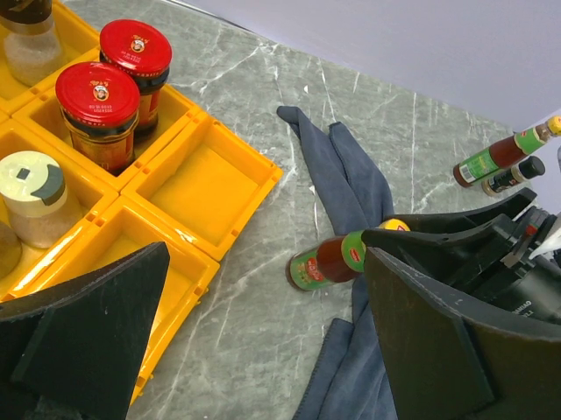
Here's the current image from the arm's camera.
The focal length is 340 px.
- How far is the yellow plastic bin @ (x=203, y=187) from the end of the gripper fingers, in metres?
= 0.320
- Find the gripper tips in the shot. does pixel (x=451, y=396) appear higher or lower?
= lower
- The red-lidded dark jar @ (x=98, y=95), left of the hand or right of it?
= left
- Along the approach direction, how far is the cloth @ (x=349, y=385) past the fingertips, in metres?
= 0.021
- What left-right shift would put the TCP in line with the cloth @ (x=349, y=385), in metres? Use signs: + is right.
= +0.091
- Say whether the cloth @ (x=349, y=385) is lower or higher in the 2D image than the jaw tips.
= lower
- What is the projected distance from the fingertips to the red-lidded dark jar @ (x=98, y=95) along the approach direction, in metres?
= 0.180
